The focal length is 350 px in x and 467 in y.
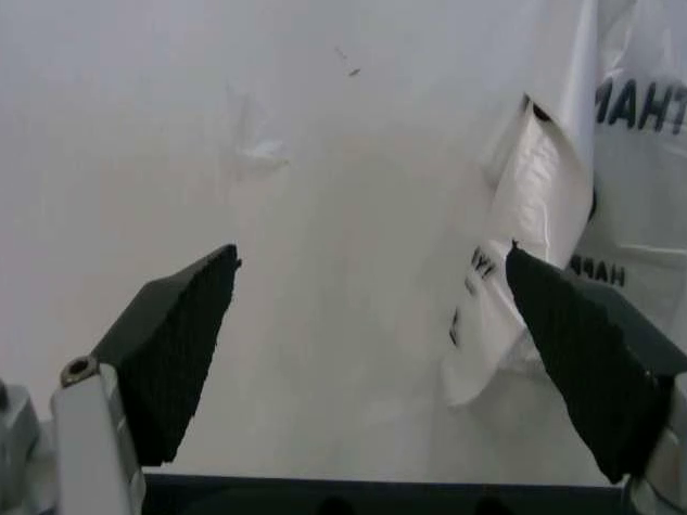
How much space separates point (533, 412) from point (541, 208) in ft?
0.749

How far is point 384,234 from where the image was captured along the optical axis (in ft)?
1.290

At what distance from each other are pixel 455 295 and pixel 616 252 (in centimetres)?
17.8

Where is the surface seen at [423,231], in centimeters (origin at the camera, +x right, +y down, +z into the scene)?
(9.0, -2.2, 39.5)

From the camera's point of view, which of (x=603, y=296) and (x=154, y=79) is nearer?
(x=603, y=296)

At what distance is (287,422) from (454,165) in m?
0.304

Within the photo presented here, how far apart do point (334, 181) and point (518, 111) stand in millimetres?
198

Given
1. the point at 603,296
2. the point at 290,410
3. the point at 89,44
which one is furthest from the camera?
the point at 290,410

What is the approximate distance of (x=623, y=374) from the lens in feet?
0.255

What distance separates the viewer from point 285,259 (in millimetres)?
391

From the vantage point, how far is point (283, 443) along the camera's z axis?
438 mm

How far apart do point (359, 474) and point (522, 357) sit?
0.235 m

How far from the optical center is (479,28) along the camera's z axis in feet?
1.171

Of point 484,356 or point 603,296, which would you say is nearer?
point 603,296

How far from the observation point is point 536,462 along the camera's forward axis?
0.474m

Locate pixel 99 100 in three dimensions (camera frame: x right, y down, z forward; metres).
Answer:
(-0.248, -0.120, 0.345)

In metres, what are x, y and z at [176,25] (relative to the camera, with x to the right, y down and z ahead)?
(-0.164, -0.171, 0.336)

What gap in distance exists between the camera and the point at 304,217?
38.3 cm

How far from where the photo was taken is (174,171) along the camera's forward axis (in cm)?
36.4

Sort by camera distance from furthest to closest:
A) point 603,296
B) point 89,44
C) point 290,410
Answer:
point 290,410 > point 89,44 > point 603,296

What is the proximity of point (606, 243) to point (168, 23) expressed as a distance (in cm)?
49.2

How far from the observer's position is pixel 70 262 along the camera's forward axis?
377mm

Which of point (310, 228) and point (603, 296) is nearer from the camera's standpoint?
point (603, 296)
